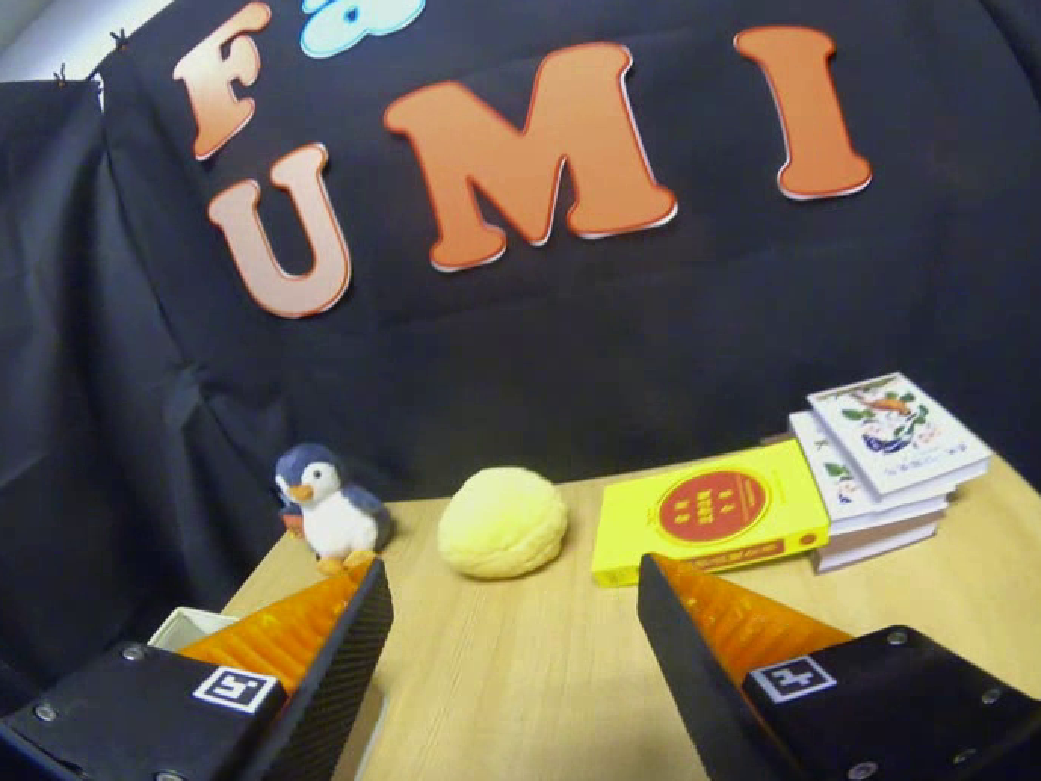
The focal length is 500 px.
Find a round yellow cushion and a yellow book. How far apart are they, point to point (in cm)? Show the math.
Round yellow cushion: pixel (502, 524), depth ≈ 54.2 cm
Yellow book: pixel (722, 514), depth ≈ 48.0 cm
Difference across the image ≈ 23.9 cm
Depth difference = 54.2 - 48.0 = 6.2 cm
Distance = √(difference across the image² + depth difference²) = √(23.9² + 6.2²) = 24.7 cm
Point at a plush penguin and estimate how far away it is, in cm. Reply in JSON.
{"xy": [340, 517], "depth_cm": 65.0}
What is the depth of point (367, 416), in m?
0.91
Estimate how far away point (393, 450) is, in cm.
92.5
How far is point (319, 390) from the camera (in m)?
0.92
